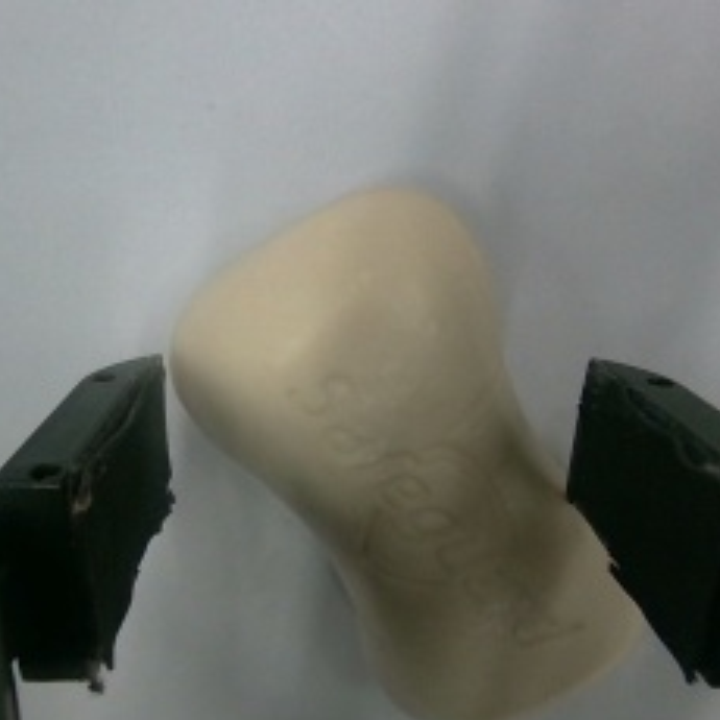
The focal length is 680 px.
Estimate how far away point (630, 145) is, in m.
0.121
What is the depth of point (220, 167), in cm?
12.0
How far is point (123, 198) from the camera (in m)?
0.121
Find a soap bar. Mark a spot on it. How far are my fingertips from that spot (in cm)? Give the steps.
Where the fingertips would meet: pixel (356, 414), depth ≈ 11.2 cm
Soap bar: pixel (408, 455), depth ≈ 10.0 cm
Forward = object depth - fingertip depth = 10.0 - 11.2 = -1.2 cm
Right of the fingertips ≈ 0.7 cm
Down from the fingertips ≈ 0.5 cm
Total distance = √(forward² + right² + down²) = √((-1.2)² + 0.7² + 0.5²) = 1.5 cm
